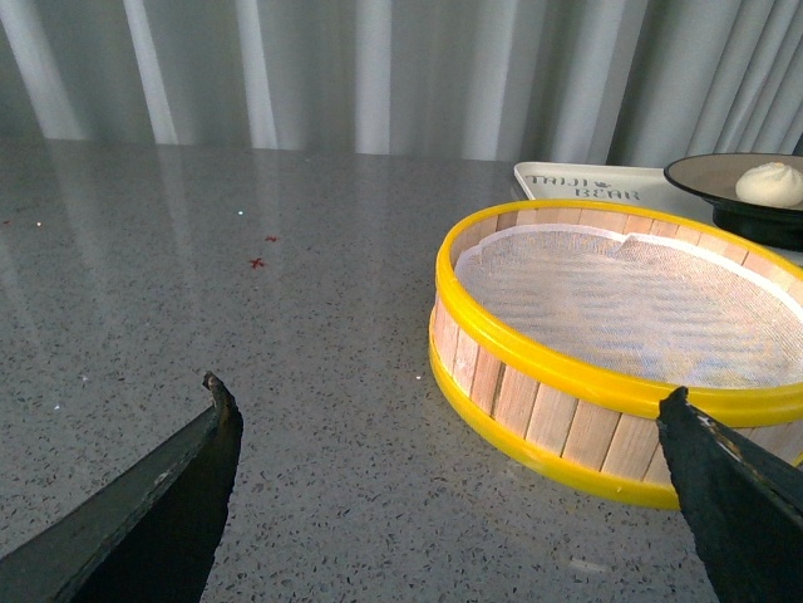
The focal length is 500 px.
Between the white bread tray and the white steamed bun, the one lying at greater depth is the white bread tray.
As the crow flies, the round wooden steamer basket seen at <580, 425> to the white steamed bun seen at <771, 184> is 40.4 cm.
